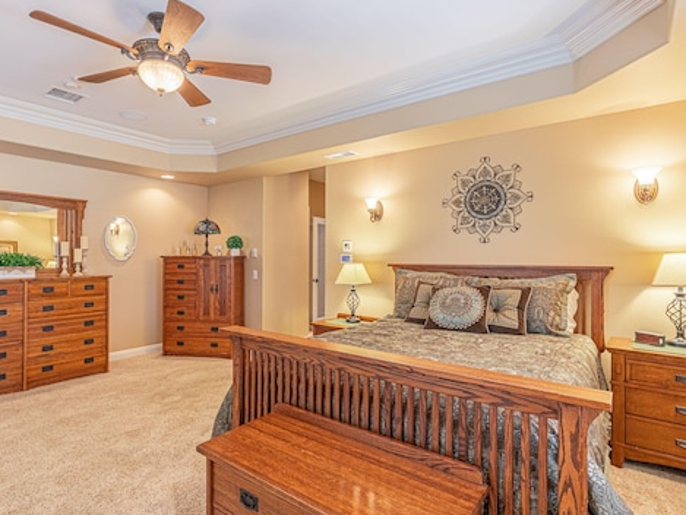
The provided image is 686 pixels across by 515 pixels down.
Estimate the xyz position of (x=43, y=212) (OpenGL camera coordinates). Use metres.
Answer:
(-3.40, 0.50, -4.08)

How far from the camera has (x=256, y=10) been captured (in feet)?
7.26

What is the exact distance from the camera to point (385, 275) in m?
4.42

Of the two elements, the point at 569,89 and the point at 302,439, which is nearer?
the point at 302,439

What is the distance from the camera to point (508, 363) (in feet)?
7.24

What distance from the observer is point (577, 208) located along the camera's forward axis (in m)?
3.41

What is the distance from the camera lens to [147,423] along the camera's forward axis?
2966mm

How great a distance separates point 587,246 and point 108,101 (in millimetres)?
4400

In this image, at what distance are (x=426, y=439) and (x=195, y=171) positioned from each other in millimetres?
4340

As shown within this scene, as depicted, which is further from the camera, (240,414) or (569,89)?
(569,89)

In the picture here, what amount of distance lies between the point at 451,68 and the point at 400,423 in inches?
99.2

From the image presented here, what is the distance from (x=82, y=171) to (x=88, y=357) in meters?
2.20

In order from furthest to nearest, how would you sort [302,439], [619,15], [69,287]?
[69,287] → [619,15] → [302,439]

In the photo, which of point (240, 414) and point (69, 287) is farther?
point (69, 287)

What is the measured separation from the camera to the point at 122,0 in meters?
2.06

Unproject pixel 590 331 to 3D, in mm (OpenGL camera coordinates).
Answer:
(1978, -599, -3308)

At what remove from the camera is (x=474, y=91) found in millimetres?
3016

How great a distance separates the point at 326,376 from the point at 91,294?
11.4ft

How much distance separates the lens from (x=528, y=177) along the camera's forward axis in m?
3.60

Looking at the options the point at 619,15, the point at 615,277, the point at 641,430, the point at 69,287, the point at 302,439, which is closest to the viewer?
the point at 302,439

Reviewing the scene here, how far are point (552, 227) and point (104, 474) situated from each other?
12.6 feet

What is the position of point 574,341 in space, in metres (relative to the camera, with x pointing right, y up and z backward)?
(1.64, -0.61, -2.93)

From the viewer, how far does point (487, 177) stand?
149 inches
